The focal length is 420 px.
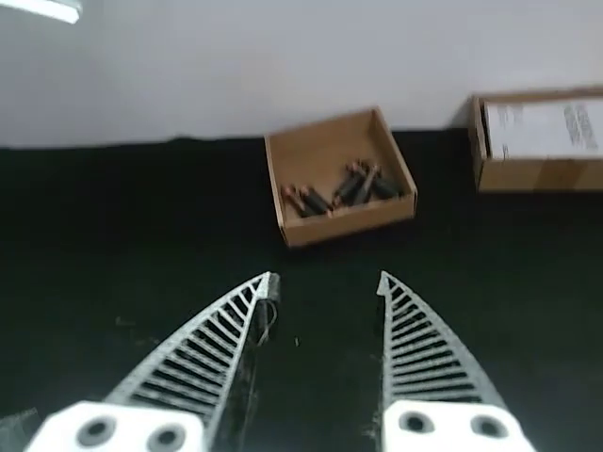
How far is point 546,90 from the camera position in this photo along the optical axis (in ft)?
1.648

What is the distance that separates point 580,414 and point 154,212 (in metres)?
0.495

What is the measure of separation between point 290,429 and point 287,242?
7.25 inches

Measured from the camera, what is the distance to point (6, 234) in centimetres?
56.5

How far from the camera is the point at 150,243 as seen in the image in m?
0.517

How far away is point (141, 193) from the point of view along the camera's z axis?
574 millimetres

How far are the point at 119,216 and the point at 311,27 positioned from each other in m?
0.335

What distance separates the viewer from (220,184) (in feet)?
1.839

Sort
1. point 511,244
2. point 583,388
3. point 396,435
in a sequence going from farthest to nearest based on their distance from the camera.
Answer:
point 511,244 > point 583,388 > point 396,435

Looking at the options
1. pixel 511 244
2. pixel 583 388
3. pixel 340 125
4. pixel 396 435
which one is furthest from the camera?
pixel 340 125

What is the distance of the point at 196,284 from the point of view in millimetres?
470

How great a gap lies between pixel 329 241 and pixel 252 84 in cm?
22.8

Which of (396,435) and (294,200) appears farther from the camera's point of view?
(294,200)

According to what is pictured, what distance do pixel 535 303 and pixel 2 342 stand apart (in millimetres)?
552

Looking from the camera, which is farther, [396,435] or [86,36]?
[86,36]

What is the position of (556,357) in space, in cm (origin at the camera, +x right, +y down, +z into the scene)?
(20.9, 11.2, 36.5)

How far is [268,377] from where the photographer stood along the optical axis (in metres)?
0.394

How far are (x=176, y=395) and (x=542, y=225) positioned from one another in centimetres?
44.9

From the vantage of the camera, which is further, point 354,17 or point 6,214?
point 6,214

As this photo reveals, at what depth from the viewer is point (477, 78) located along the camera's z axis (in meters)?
0.500

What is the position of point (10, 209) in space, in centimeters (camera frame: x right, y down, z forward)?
(-42.1, -2.3, 59.5)

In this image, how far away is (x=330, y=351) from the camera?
1.311 ft

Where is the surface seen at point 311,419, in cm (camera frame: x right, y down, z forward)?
(0.0, 16.6, 36.6)
